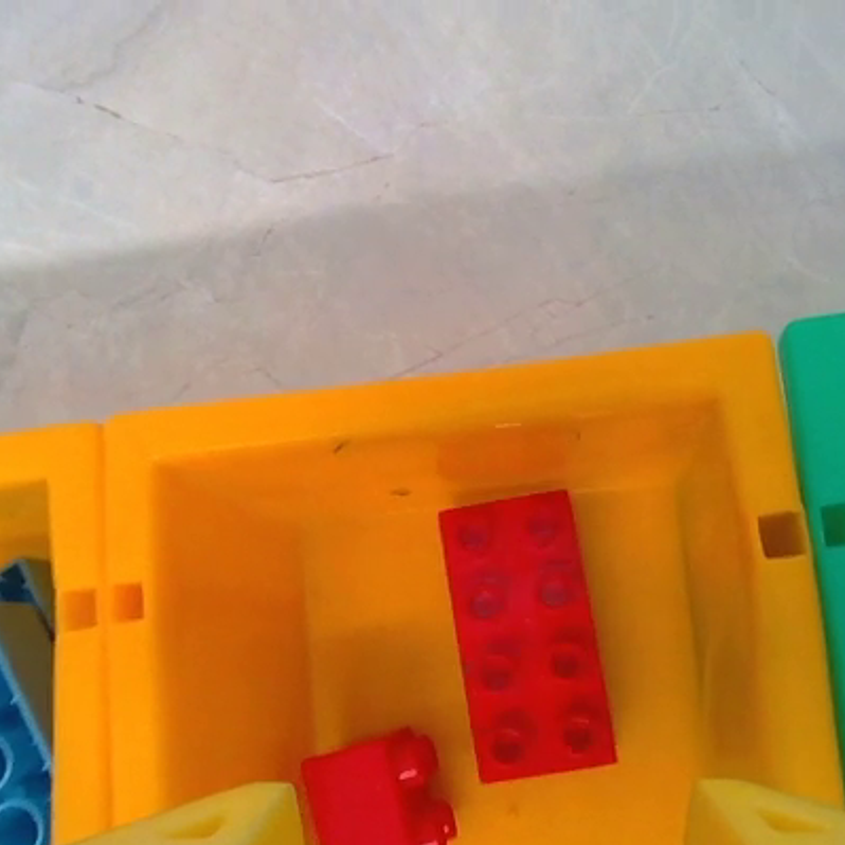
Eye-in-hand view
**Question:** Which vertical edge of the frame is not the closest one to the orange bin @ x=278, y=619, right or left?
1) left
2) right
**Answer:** 2

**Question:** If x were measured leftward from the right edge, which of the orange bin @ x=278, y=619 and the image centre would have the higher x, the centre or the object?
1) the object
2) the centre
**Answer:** 1

